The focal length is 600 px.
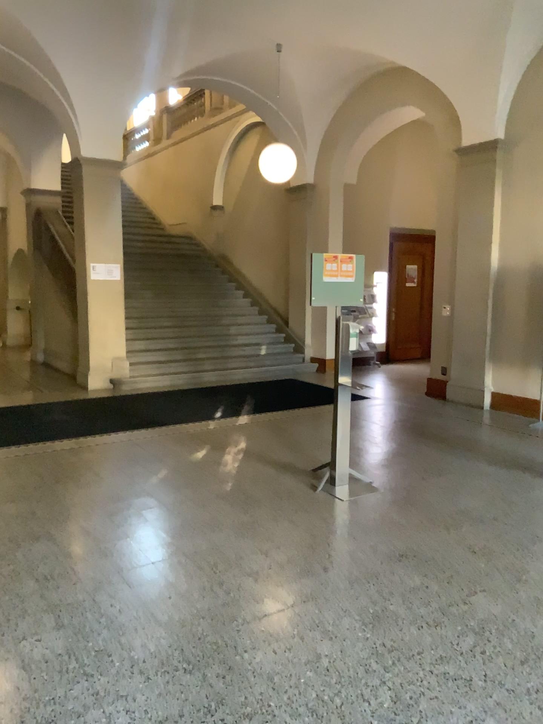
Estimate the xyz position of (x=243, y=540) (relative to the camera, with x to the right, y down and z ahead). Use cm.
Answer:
(-17, 114, 370)

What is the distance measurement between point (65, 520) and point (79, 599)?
3.43 feet

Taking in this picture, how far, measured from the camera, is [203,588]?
122 inches

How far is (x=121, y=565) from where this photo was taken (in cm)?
334

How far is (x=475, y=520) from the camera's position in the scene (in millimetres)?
4047

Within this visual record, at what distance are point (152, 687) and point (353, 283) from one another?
3151mm

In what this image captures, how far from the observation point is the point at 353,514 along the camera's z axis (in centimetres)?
412

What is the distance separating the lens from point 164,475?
4.91 meters

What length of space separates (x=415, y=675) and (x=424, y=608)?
0.53m

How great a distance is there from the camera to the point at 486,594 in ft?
10.2

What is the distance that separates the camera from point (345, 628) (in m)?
2.78

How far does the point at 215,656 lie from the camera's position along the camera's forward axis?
2.56m

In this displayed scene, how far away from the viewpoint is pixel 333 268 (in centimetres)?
457

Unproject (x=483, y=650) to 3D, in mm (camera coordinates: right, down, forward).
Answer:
(928, 1290, 2629)

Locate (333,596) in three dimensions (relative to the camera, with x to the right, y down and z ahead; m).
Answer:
(0.32, 1.23, 3.05)
